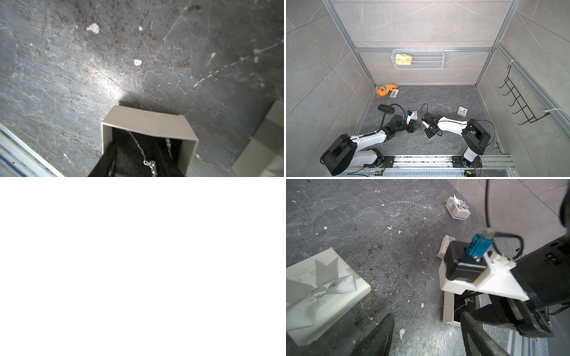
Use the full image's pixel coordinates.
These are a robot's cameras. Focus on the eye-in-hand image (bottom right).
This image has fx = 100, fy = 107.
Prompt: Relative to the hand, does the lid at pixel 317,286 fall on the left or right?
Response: Easy: left.

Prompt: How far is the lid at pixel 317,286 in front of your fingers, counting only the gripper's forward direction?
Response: 25 mm forward.

